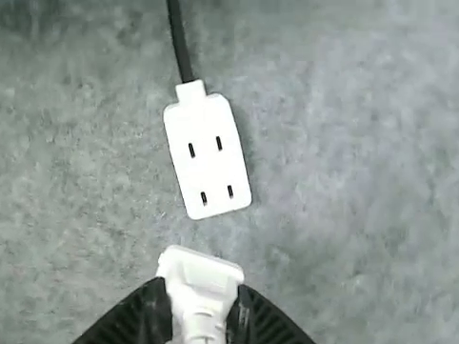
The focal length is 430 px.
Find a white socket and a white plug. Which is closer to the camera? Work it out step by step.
White socket: pixel (208, 161), depth ≈ 18.7 cm
White plug: pixel (199, 279), depth ≈ 12.9 cm
Comparison: 12.9 < 18.7
Closer to the camera: white plug
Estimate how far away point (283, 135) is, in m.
0.203
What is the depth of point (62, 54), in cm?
18.1
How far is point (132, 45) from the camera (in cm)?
18.3
